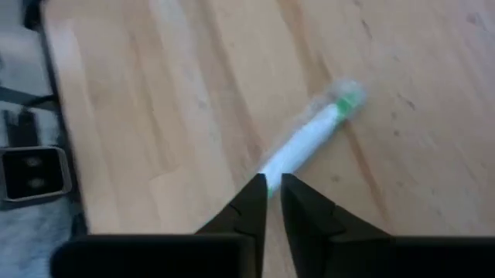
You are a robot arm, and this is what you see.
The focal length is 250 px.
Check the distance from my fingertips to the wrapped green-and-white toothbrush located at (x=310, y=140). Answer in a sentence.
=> From the fingertips, the distance to the wrapped green-and-white toothbrush located at (x=310, y=140) comes to 0.028 meters.
